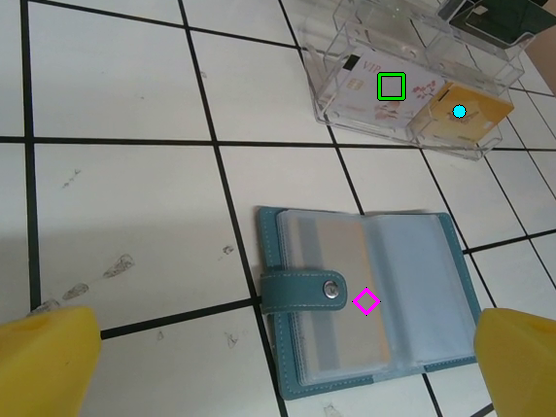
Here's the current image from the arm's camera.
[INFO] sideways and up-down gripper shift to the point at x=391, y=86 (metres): right 0.084, up 0.007
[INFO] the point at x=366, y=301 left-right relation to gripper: right
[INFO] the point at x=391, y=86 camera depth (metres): 0.306
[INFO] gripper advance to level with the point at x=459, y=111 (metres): 0.267
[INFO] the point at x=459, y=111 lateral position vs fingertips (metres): right 0.155
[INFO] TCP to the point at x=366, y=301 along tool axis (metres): 0.104
